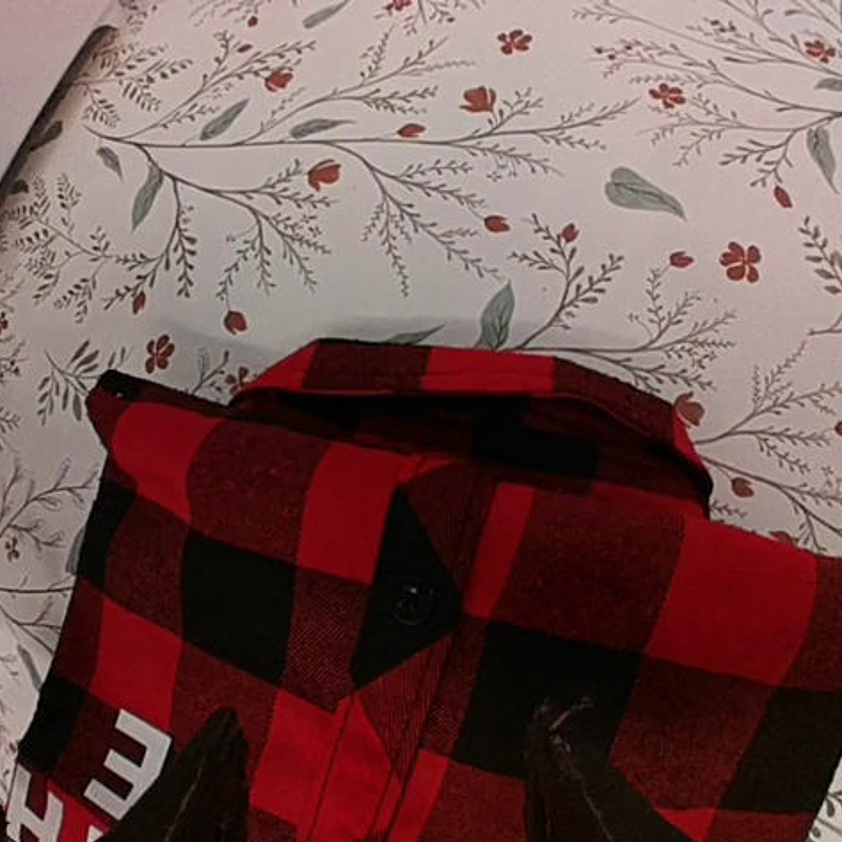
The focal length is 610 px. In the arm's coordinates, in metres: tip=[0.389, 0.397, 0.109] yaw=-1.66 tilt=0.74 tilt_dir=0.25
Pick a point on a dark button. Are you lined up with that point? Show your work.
Dark button: at (414, 604)
Going straight down, the gripper lands at: (443, 682)
Offset right in the image ~ -0.007 m
Offset up in the image ~ 0.020 m
Image right, in the arm's axes = (cos(yaw), sin(yaw)) = (cos(-1.66), sin(-1.66)) = (-0.089, -0.996)
Image up, in the arm's axes = (-sin(yaw), cos(yaw)) = (0.996, -0.089)
Move = offset right * image right + offset up * image up = -0.007 * (-0.089, -0.996) + 0.020 * (0.996, -0.089) = (0.021, 0.005) m
Target = tip + move = (0.389, 0.397) + (0.021, 0.005) = (0.410, 0.402) m
Length of the move = sqrt(0.021**2 + 0.005**2) = 0.022 m
Lined up (within 0.02 m)? 0.022 >= 0.02, so no
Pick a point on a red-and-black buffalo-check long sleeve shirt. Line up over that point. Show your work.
Red-and-black buffalo-check long sleeve shirt: at (386, 551)
Going straight down, the gripper lands at: (443, 682)
Offset right in the image ~ -0.014 m
Offset up in the image ~ 0.034 m
Image right, in the arm's axes = (cos(yaw), sin(yaw)) = (cos(-1.66), sin(-1.66)) = (-0.089, -0.996)
Image up, in the arm's axes = (-sin(yaw), cos(yaw)) = (0.996, -0.089)
Move = offset right * image right + offset up * image up = -0.014 * (-0.089, -0.996) + 0.034 * (0.996, -0.089) = (0.035, 0.011) m
Target = tip + move = (0.389, 0.397) + (0.035, 0.011) = (0.424, 0.408) m
Length of the move = sqrt(0.035**2 + 0.011**2) = 0.037 m
Lined up to begin with (within 0.02 m)? 0.037 >= 0.02, so no
